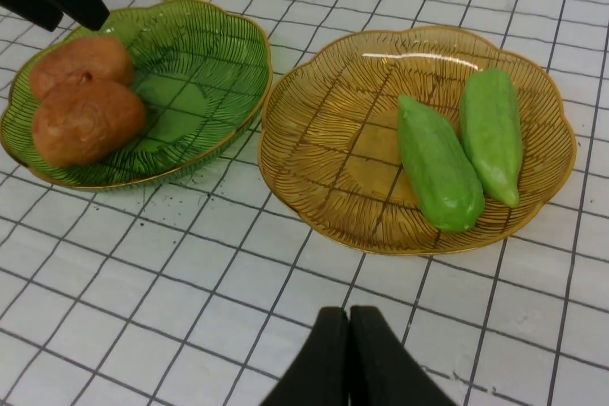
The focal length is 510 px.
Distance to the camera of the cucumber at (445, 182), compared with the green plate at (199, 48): closer.
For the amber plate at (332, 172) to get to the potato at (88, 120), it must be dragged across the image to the left.
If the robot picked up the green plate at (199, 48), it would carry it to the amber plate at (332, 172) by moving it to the right in the frame.
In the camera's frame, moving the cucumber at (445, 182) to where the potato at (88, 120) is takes 11.1 inches to the left, 2.1 inches up and 2.3 inches forward.
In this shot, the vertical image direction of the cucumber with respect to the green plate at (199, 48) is down.
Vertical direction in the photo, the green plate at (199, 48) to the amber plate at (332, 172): down.
